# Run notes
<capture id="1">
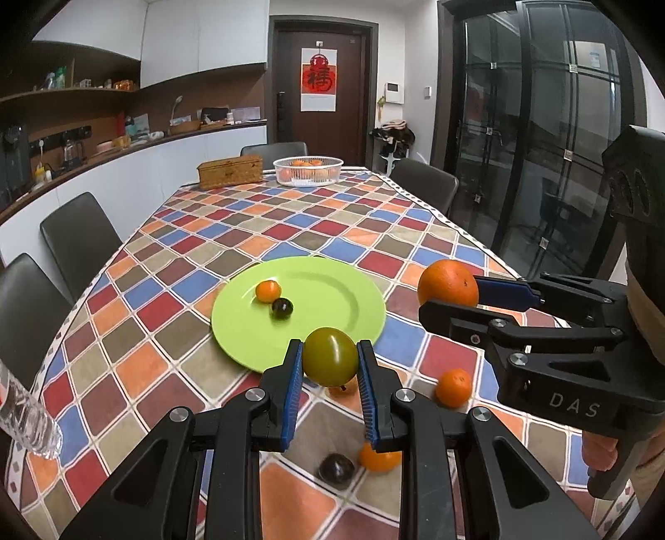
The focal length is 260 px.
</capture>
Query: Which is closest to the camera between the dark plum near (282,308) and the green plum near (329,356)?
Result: The green plum is closer.
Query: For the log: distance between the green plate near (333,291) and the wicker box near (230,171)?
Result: Looks like 75.8 centimeters.
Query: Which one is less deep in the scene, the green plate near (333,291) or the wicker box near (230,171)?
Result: Closer: the green plate
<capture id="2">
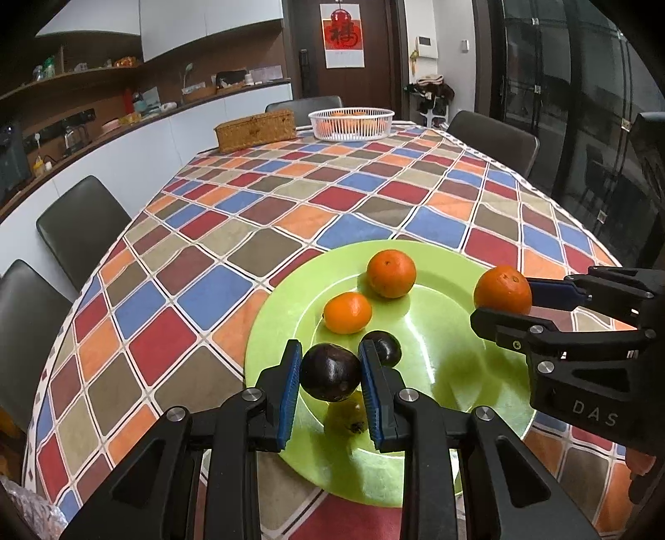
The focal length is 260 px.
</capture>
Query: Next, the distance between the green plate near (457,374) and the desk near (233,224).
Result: About 32.7 centimeters.
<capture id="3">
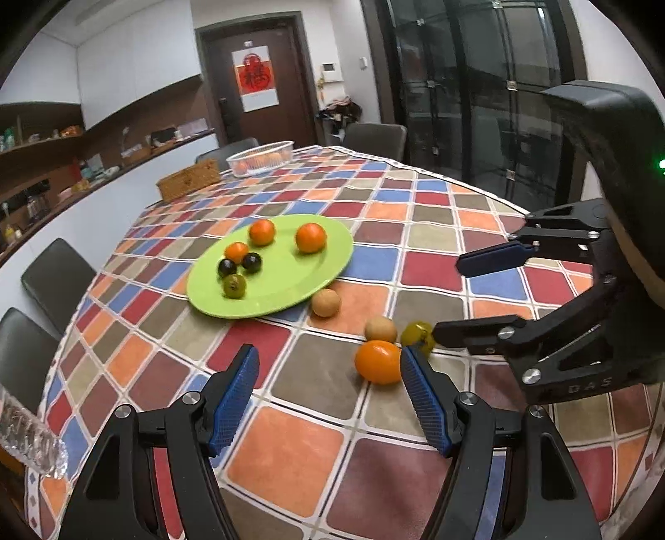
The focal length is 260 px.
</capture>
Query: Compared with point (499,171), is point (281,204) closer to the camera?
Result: yes
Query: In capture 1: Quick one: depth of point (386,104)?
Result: The depth is 191.4 centimeters.
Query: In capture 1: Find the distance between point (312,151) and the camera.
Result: Looks like 223.7 centimeters.
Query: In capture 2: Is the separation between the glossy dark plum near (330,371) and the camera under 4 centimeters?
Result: no
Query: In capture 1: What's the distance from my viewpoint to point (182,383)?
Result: 23.4 centimeters.
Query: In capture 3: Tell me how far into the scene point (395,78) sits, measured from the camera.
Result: It's 144.6 centimeters away.
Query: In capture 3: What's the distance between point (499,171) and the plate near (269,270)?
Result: approx 142.4 centimeters
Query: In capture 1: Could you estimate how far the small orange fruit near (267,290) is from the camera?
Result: That's 32.7 centimeters.
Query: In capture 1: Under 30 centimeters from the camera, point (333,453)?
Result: yes
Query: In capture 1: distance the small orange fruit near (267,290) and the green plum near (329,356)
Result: roughly 23.8 centimeters
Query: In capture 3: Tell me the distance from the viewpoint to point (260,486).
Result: Roughly 12.5 centimeters.
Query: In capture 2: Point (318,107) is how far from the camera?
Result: Point (318,107) sits about 96.3 centimeters away.
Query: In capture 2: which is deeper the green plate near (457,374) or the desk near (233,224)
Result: I'd go with the desk.
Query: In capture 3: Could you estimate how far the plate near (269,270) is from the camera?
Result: 31.3 centimeters, roughly.
